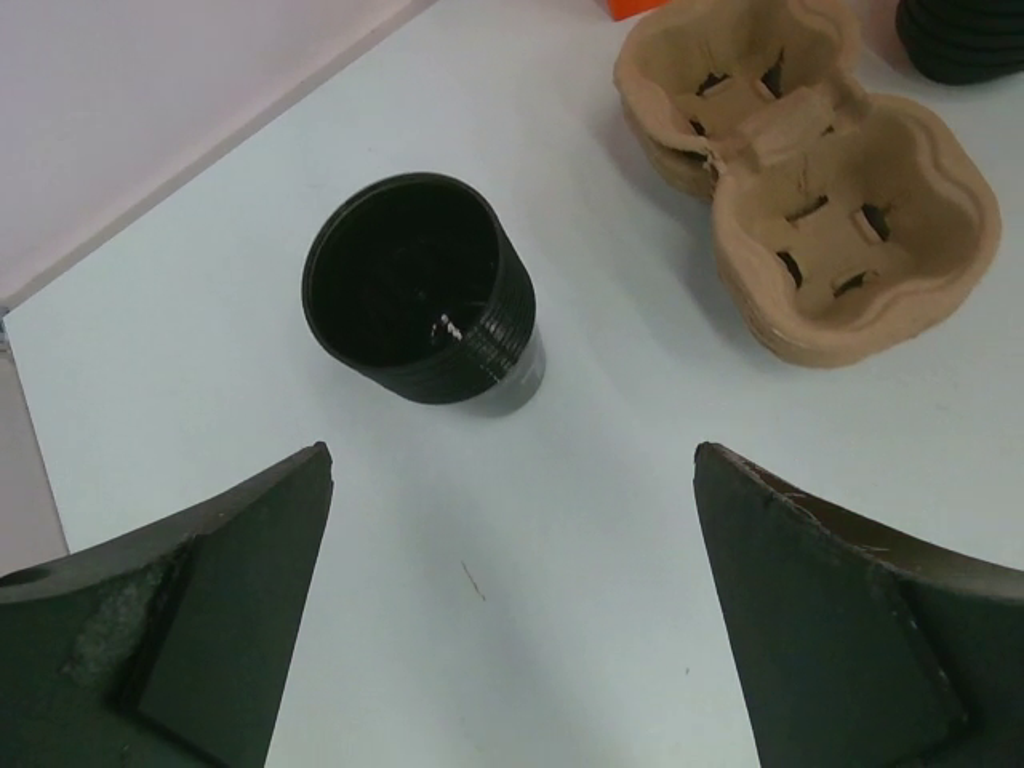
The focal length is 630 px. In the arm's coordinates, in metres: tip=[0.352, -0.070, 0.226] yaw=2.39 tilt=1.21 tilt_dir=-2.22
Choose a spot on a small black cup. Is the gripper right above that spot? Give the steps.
Small black cup: pixel (418, 288)
Where the gripper would land: (616, 535)
Gap right in the image ~ -0.083 m
Gap up in the image ~ 0.117 m
Image right, in the arm's axes = (cos(yaw), sin(yaw)) = (cos(2.39), sin(2.39)) = (-0.731, 0.683)
Image up, in the arm's axes = (-sin(yaw), cos(yaw)) = (-0.683, -0.731)
Move = gap right * image right + gap up * image up = -0.083 * (-0.731, 0.683) + 0.117 * (-0.683, -0.731) = (-0.019, -0.142) m
New position = tip + move = (0.352, -0.070) + (-0.019, -0.142) = (0.333, -0.212) m
Length of the move = sqrt((-0.019)**2 + (-0.142)**2) = 0.143 m
Lined up (within 0.02 m)? 0.143 >= 0.02, so no
